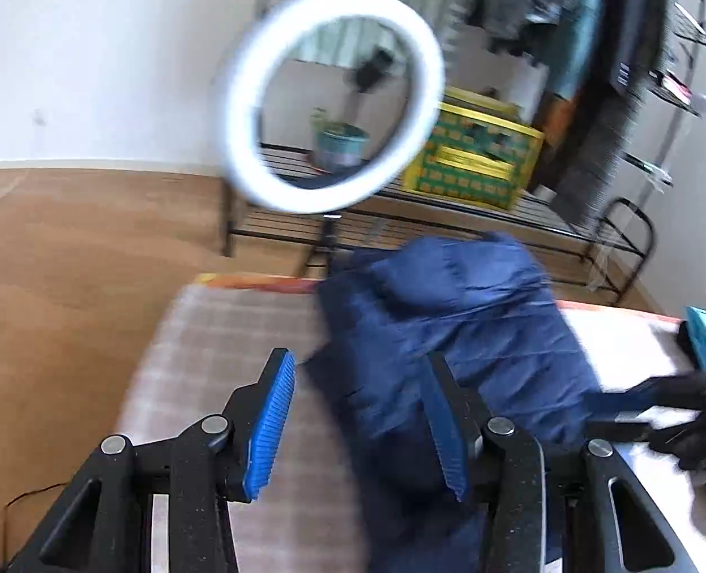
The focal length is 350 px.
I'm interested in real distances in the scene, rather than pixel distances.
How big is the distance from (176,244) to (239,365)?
77.9cm

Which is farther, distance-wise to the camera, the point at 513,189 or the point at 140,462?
the point at 513,189

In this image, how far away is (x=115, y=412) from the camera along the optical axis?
0.541m

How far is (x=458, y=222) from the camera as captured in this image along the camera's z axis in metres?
1.275

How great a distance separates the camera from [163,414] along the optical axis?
27.8 centimetres

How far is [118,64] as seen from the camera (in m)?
0.971

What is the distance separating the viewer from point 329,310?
0.287 meters

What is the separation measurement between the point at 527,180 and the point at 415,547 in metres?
0.934

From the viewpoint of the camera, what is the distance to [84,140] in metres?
1.156

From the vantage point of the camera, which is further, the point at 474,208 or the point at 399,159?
the point at 474,208

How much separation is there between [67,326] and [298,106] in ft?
3.278

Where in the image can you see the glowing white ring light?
(332,106)

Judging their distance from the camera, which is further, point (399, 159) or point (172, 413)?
point (399, 159)

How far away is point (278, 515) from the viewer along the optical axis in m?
0.230

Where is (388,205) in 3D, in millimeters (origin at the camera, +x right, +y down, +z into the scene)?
(134, -302, 1270)

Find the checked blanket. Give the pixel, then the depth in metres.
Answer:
(216, 344), 0.356 metres

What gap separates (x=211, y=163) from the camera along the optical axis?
129.8 cm

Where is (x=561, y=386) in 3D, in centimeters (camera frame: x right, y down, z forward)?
(18.5, 9.1, 25.9)

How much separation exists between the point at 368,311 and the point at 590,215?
31.71 inches
